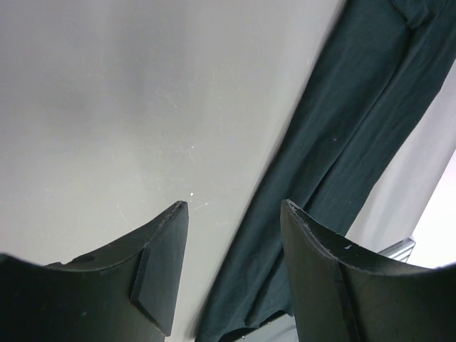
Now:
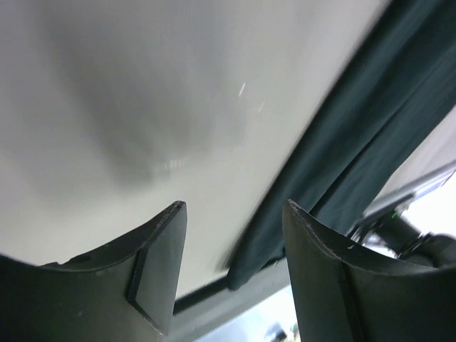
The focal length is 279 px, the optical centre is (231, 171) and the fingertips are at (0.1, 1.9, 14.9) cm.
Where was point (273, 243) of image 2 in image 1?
[232, 309]
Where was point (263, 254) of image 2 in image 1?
[223, 320]
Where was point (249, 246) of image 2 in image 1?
[210, 313]
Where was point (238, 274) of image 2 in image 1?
[203, 340]
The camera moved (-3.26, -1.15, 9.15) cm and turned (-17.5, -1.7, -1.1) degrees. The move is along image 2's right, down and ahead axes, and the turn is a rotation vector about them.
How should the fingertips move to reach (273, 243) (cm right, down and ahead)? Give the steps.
Same point in image 1: (232, 309)
Lens distortion: small
With the camera's turn undone = (232, 309) rotated by (17.5, 1.7, 1.1) degrees = (238, 214)
Shift in x = 238 - 273 = -35 px
Pixels from centre = 238 - 231 = 7 px
Depth = (focal length · move right - pixels from centre · move ahead) / shift = (279 · (-3.26) - 7 · 9.15) / (-35) = (-909.54 - 64.05) / (-35) = -973.59 / (-35) = 27.8 cm
Right of the camera = (x - centre x) · depth / focal length = (273 - 231) · 27.8 / 279 = 4.2 cm
Down from the camera = (y - centre y) · depth / focal length = (243 - 171) · 27.8 / 279 = 7.2 cm
From the fingertips = (right, down, depth) - fingertips = (4.2, 7.2, 27.8) - (0.1, 1.9, 14.9) = (4.1, 5.3, 12.9) cm
Would closing now pinch that exact spot? no
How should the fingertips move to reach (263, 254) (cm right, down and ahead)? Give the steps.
Same point in image 1: (223, 320)
Lens distortion: small
With the camera's turn undone = (223, 320) rotated by (17.5, 1.7, 1.1) degrees = (230, 223)
Shift in x = 230 - 263 = -33 px
Pixels from centre = 230 - 231 = -1 px
Depth = (focal length · move right - pixels from centre · move ahead) / shift = (279 · (-3.26) - (-1) · 9.15) / (-33) = (-909.54 - (-9.15)) / (-33) = -900.39 / (-33) = 27.3 cm
Right of the camera = (x - centre x) · depth / focal length = (263 - 231) · 27.3 / 279 = 3.1 cm
Down from the camera = (y - centre y) · depth / focal length = (254 - 171) · 27.3 / 279 = 8.1 cm
From the fingertips = (right, down, depth) - fingertips = (3.1, 8.1, 27.3) - (0.1, 1.9, 14.9) = (3.0, 6.2, 12.4) cm
Would closing now pinch that exact spot? no
